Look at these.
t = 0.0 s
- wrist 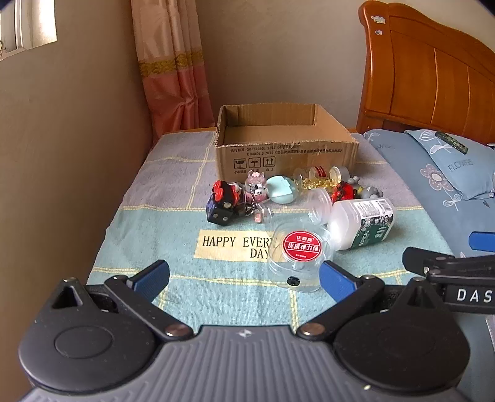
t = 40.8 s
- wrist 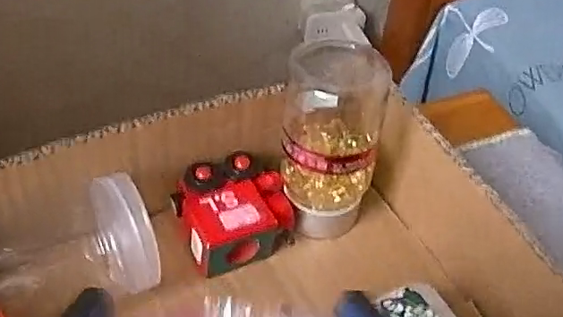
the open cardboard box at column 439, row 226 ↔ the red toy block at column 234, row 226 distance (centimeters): 9.9
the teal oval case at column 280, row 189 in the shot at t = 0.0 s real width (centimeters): 4.7
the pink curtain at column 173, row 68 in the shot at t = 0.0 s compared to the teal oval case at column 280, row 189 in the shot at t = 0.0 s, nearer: teal oval case
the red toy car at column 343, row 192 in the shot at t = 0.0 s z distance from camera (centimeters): 30.2
